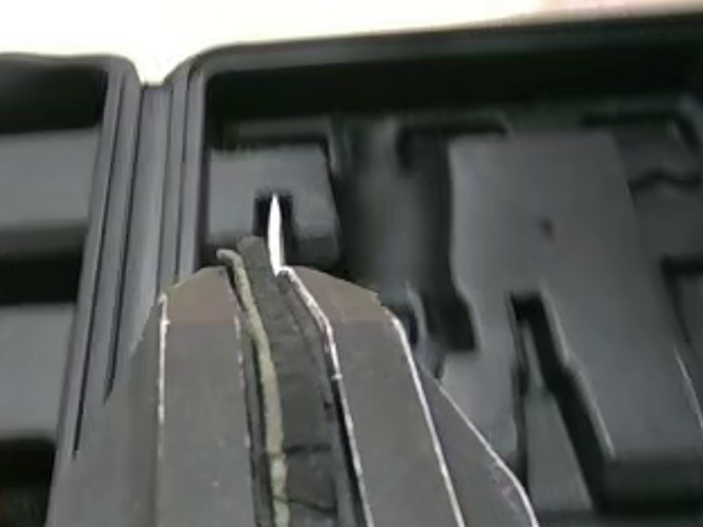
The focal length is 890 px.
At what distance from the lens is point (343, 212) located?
222 mm

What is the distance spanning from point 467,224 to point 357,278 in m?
0.028

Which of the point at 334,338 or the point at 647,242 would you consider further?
the point at 647,242

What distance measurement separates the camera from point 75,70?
23.2 cm

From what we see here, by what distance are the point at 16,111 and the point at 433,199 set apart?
114 millimetres

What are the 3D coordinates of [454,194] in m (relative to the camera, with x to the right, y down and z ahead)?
(0.023, -0.016, 0.217)

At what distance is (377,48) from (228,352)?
18.0cm

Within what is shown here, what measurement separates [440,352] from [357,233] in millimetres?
44

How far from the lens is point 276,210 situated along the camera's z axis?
0.207m

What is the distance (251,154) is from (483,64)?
64 mm

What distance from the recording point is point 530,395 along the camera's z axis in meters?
0.187

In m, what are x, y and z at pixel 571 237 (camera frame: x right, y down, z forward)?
(0.048, -0.006, 0.208)

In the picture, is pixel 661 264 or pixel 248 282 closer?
pixel 248 282

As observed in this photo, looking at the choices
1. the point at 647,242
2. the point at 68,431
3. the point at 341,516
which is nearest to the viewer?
the point at 341,516

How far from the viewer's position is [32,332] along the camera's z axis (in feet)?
0.593

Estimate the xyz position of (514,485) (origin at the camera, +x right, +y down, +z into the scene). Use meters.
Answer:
(0.011, 0.016, 0.064)

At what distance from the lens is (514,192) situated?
0.218m

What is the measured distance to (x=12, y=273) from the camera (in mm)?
199

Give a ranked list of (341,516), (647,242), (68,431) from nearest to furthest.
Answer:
(341,516), (68,431), (647,242)

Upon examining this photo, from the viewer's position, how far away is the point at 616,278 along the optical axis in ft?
0.655

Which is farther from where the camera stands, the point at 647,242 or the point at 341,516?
the point at 647,242

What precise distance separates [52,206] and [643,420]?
0.443 ft

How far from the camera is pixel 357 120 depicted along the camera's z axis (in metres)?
0.244
